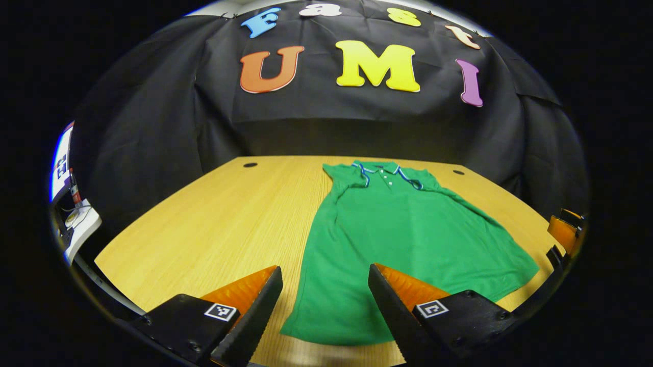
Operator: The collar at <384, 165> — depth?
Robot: 506 millimeters
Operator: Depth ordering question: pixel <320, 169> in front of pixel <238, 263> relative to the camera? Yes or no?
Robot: No
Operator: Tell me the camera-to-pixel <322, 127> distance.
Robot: 606 millimeters
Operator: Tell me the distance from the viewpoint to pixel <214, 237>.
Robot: 196 millimeters
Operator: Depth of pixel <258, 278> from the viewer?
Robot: 100 millimeters
